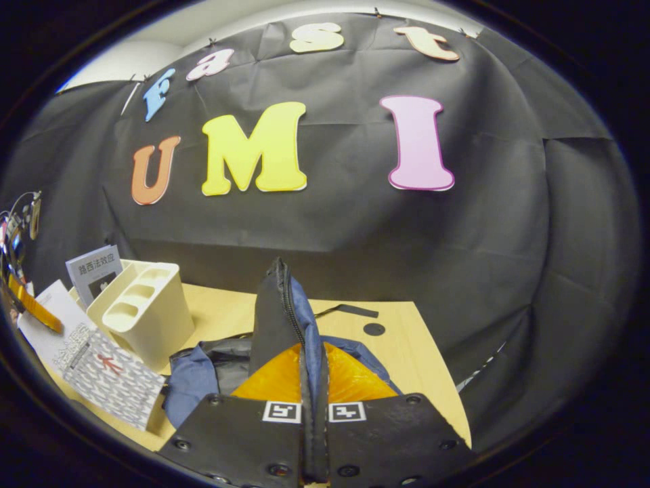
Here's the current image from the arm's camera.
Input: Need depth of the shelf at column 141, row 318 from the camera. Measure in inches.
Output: 10.3 inches.
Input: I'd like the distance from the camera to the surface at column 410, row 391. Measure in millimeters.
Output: 303 millimeters.
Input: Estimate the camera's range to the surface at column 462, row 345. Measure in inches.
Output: 22.4 inches.
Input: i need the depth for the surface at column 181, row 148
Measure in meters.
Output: 0.623 meters.
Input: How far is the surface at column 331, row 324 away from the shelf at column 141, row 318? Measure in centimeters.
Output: 44.5 centimeters.
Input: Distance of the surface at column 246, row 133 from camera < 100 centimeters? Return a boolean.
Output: True
